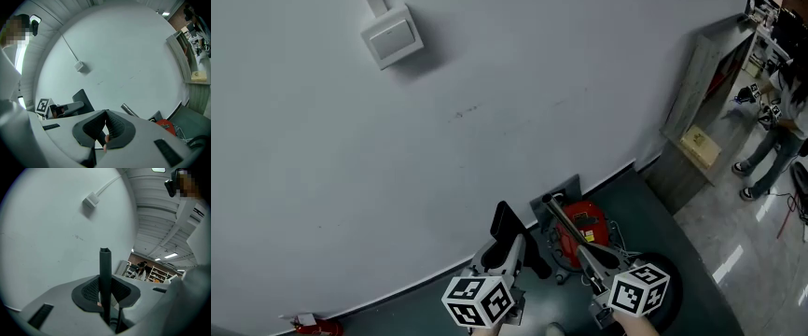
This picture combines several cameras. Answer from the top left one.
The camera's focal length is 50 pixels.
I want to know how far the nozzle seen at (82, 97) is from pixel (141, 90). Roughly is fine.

0.50 m

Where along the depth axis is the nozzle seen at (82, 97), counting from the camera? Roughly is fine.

0.22 m

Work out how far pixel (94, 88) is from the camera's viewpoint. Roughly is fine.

0.51 m

